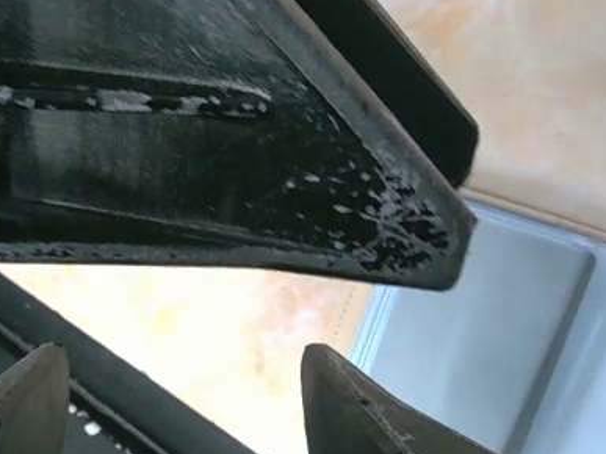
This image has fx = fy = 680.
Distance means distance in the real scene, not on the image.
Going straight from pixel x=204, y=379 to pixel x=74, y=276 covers 10.3 cm.
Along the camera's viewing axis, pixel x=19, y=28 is 9.3 cm out.
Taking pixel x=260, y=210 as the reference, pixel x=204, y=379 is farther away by 18.8 cm.
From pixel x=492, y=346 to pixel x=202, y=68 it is 16.4 cm.
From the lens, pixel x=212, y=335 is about 28.9 cm away.
